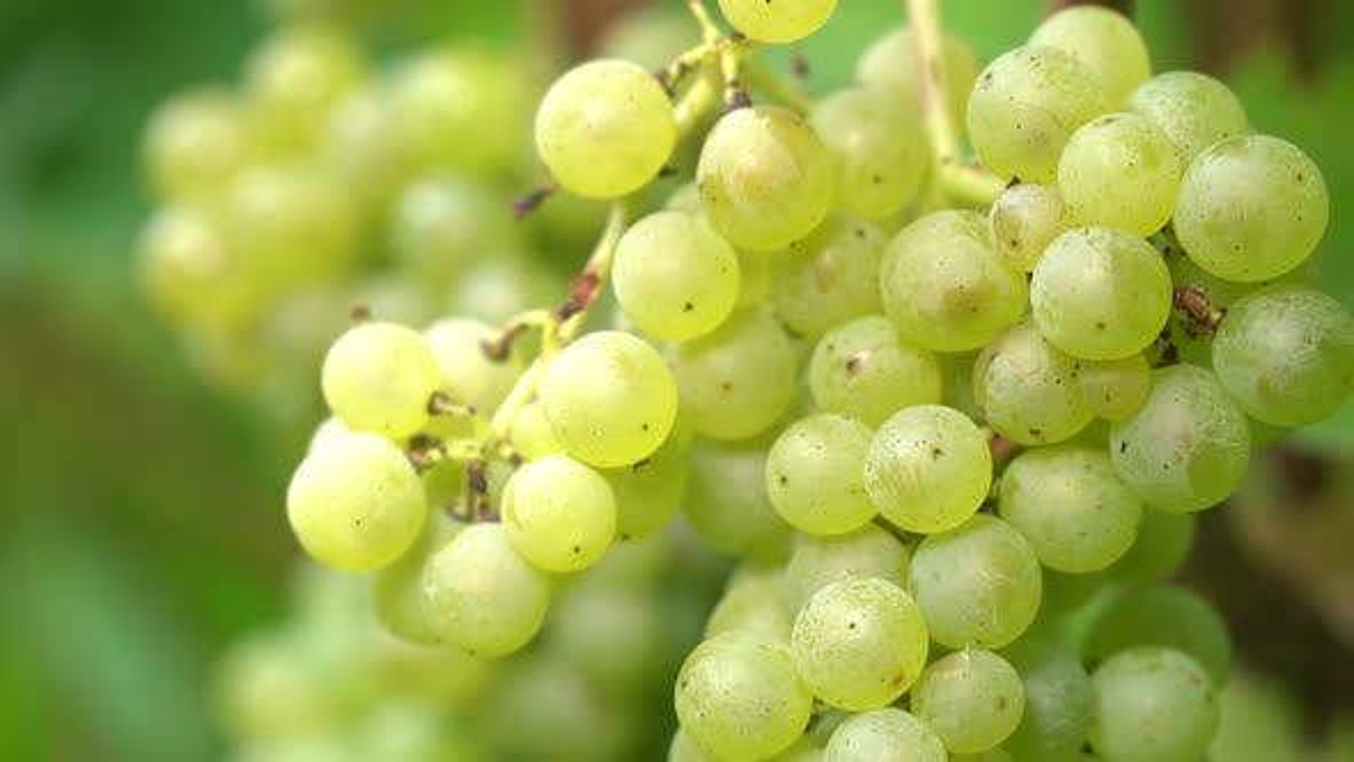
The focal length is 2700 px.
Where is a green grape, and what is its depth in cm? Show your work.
Pixel: (1162, 627)
Edge pixels: (1095, 620), (1231, 639)
Span in pixels = sqrt((1231 - 1095)**2 + (639 - 620)**2) = 137 px
Actual span ~ 1.5 cm
Distance = focal length * actual span / span in pixels = 2700 * 1.5 / 137 = 29.6 cm
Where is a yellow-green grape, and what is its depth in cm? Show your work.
Pixel: (1251, 207)
Edge pixels: (1176, 235), (1325, 182)
Span in pixels = sqrt((1325 - 1176)**2 + (235 - 182)**2) = 158 px
Actual span ~ 1.5 cm
Distance = focal length * actual span / span in pixels = 2700 * 1.5 / 158 = 25.6 cm
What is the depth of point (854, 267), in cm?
28.5
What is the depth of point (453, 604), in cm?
28.2
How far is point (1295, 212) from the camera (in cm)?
26.2
